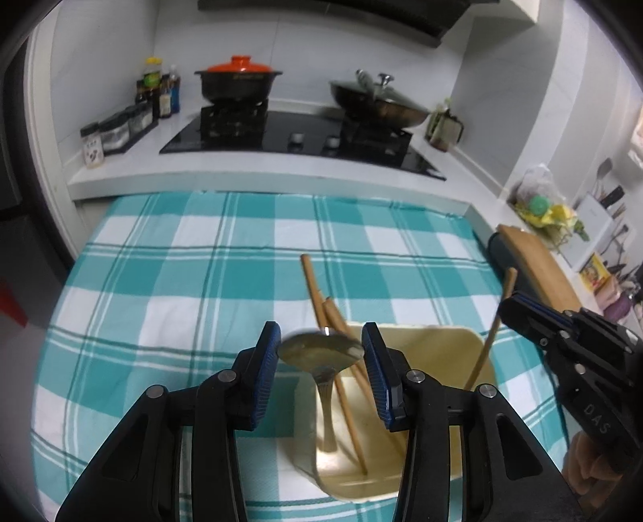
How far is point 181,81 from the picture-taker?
2.114 feet

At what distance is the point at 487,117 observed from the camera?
0.643 metres

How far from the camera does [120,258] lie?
0.309m

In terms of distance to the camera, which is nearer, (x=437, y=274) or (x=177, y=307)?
(x=177, y=307)

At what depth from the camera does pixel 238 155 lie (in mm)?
479

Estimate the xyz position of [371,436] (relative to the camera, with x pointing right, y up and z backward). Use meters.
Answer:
(0.058, -0.187, -0.221)

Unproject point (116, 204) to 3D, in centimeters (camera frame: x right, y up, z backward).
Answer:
(-43.0, 12.9, -38.4)

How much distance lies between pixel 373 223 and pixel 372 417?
1.176 feet

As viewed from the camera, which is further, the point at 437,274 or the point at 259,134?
the point at 259,134

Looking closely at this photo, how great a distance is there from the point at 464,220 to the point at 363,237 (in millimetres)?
338

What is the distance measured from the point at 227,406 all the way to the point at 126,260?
0.376 m

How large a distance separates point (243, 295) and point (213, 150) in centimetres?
36.5

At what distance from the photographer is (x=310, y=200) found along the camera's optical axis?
48.4 cm

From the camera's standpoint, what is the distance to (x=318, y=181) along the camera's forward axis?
0.475 metres

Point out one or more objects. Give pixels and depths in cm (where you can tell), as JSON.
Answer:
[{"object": "teal checked tablecloth", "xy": [201, 281], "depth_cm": 31.7}, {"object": "metal spoon", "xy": [322, 351]}, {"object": "yellow container", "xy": [450, 341], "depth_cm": 19.9}]

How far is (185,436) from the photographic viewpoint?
0.183 meters

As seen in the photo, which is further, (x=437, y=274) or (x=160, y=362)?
(x=437, y=274)

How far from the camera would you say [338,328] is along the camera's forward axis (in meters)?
0.155
